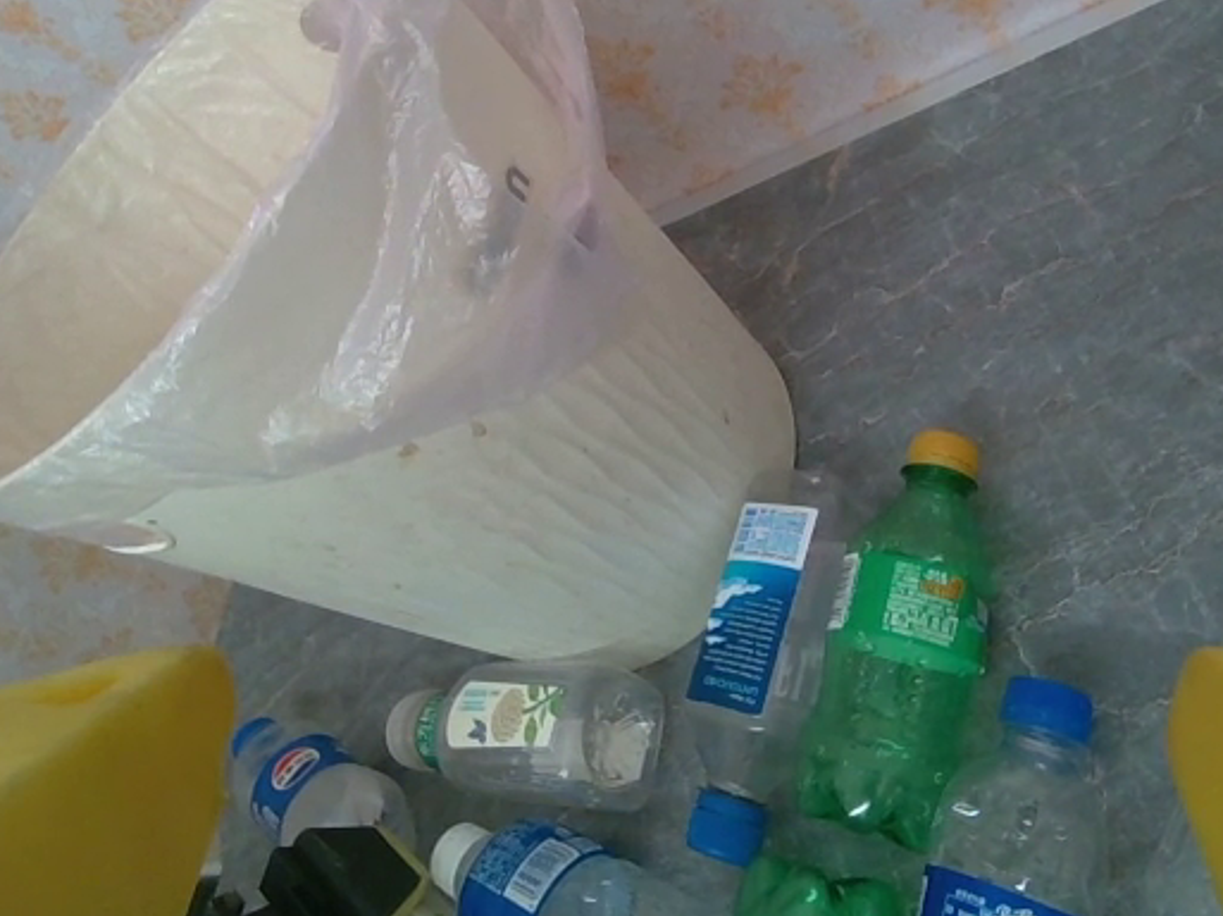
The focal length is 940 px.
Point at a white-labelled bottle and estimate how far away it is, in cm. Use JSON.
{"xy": [537, 728], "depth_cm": 41.2}
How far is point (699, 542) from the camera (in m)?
0.425
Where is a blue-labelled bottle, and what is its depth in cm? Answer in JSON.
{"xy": [764, 614], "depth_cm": 38.9}
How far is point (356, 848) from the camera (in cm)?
40.9
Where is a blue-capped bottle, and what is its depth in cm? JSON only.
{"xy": [1014, 793], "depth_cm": 31.3}
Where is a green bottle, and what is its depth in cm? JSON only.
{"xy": [895, 661], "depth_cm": 34.7}
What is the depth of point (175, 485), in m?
0.273
